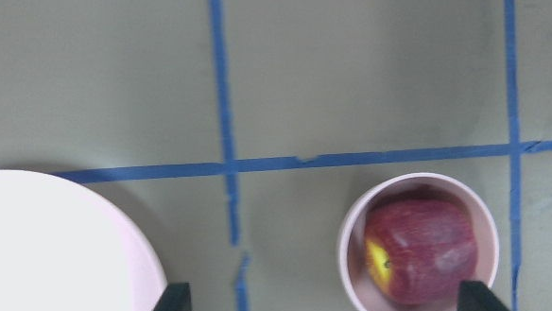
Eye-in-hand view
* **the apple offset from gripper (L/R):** right by 7.4 cm
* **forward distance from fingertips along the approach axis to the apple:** 14.1 cm
